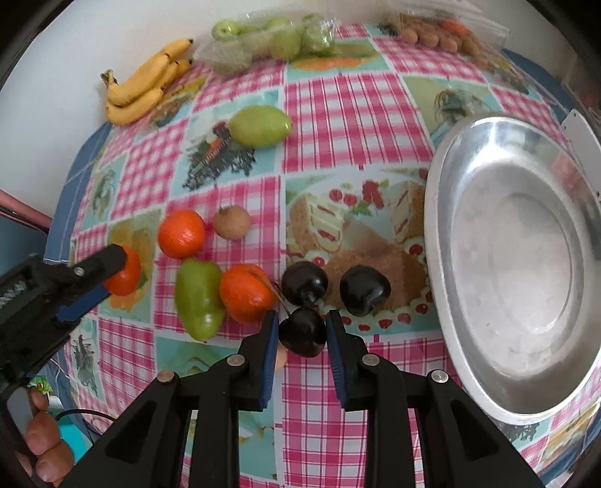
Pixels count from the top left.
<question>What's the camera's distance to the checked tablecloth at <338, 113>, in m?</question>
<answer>Approximately 0.176 m</answer>
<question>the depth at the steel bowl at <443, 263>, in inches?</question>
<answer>Approximately 4.3 in</answer>
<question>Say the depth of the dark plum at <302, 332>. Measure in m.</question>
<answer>Approximately 0.111 m</answer>
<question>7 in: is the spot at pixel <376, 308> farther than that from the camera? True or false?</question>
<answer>False</answer>
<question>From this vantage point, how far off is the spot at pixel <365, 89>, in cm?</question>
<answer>Approximately 17.5 cm</answer>
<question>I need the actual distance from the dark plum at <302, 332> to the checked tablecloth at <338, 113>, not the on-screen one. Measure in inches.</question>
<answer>Approximately 7.2 in</answer>
